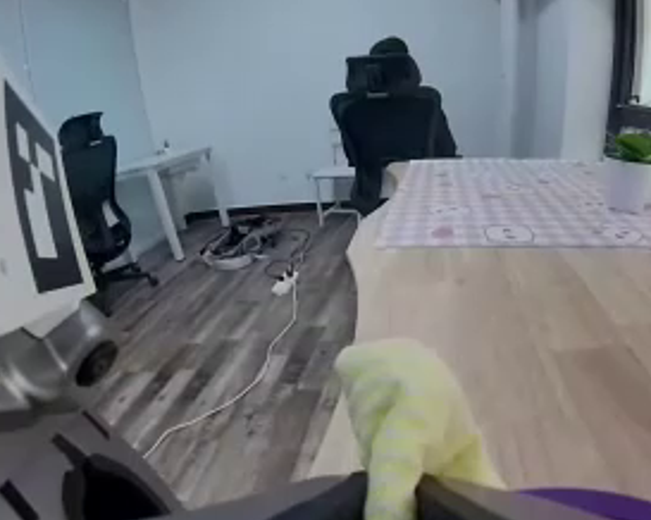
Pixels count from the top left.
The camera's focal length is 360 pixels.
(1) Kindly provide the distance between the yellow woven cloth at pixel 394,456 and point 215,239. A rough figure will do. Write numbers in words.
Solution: Ten feet
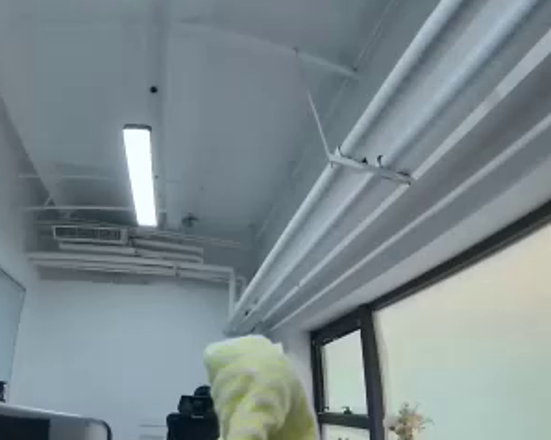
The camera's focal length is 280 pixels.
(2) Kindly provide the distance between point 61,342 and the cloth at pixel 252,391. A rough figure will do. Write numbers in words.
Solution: Thirteen feet
